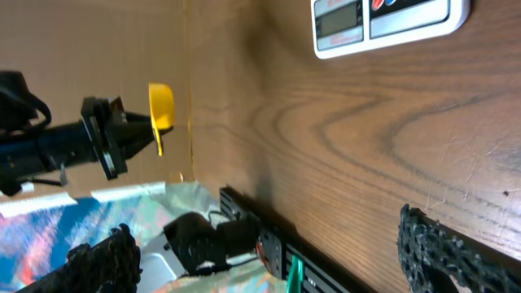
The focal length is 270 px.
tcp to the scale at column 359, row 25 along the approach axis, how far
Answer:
199 mm
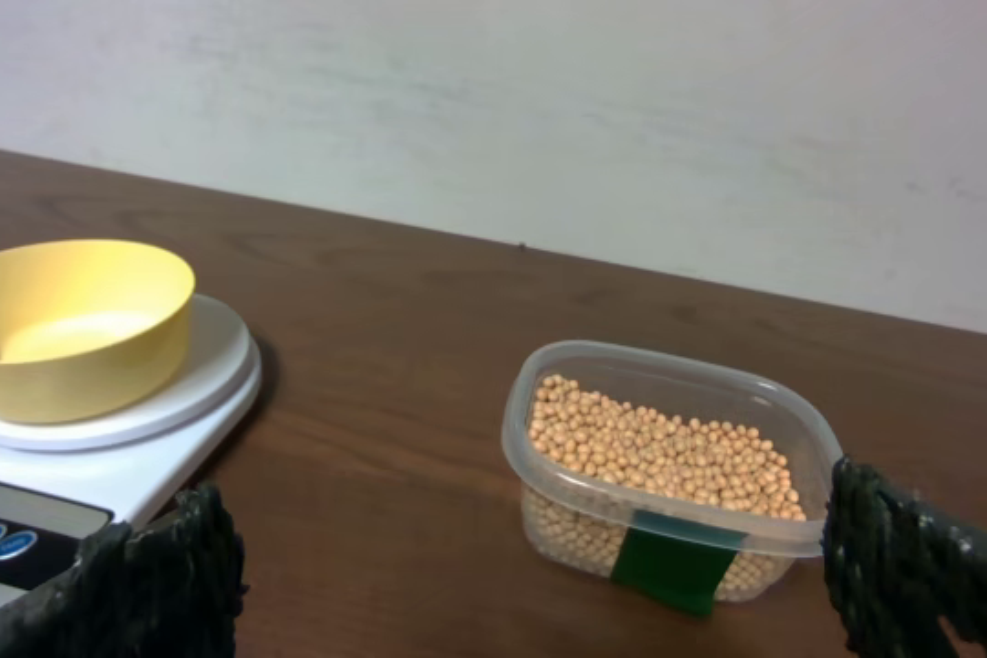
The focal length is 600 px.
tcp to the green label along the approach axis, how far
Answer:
124 mm
